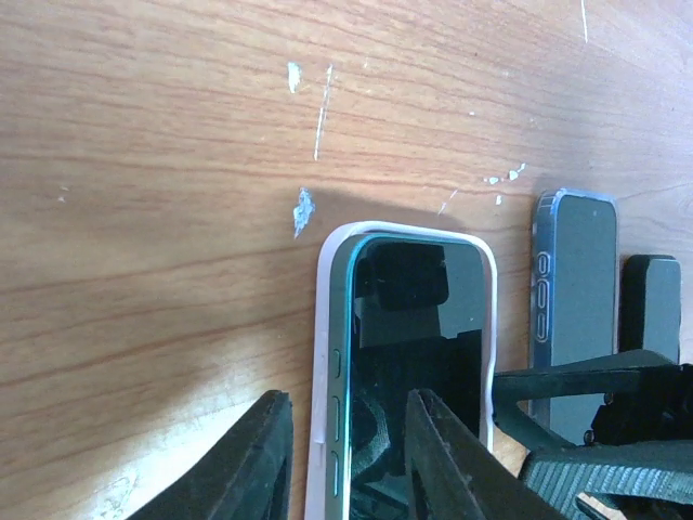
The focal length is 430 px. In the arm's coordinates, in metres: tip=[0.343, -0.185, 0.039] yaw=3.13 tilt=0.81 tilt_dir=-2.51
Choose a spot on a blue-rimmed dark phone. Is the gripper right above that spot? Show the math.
Blue-rimmed dark phone: at (574, 276)
Where the gripper would land: (280, 388)
Error right in the picture ≈ 0.156 m
Error up in the picture ≈ 0.029 m
Picture right, in the arm's axes = (cos(yaw), sin(yaw)) = (cos(3.13), sin(3.13)) = (-1.000, 0.012)
Picture up, in the arm's axes = (-sin(yaw), cos(yaw)) = (-0.012, -1.000)
Move = error right × picture right + error up × picture up = 0.156 × (-1.000, 0.012) + 0.029 × (-0.012, -1.000) = (-0.156, -0.027) m
Target = tip + move = (0.343, -0.185) + (-0.156, -0.027) = (0.187, -0.212) m
Distance to move = √((-0.156)² + (-0.027)²) = 0.158 m
Lined up (within 0.02 m)? 0.158 ≥ 0.02, so no
